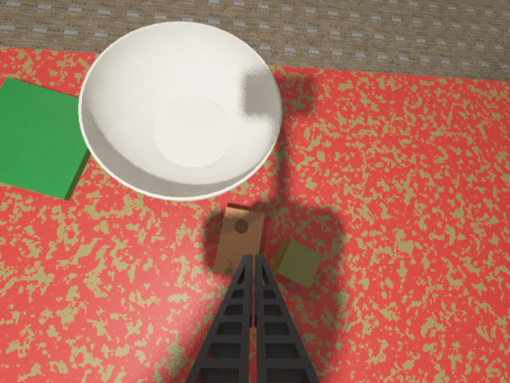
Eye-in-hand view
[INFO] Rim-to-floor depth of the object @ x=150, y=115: 5 cm
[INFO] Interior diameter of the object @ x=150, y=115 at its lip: 17 cm
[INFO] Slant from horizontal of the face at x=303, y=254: 0°
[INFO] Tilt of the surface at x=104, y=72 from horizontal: 79°
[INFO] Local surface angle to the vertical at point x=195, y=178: 59°
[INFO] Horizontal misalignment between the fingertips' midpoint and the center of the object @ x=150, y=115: 14 cm
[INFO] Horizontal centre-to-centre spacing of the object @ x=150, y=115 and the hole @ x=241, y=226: 12 cm
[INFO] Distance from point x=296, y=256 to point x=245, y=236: 5 cm
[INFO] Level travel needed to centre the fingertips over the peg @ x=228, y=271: 2 cm
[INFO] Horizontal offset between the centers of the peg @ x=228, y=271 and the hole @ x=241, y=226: 4 cm
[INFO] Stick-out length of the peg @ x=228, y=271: 7 cm
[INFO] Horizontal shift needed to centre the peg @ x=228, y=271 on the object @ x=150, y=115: 15 cm
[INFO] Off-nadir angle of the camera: 14°
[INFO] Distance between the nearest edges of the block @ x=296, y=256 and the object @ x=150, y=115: 7 cm
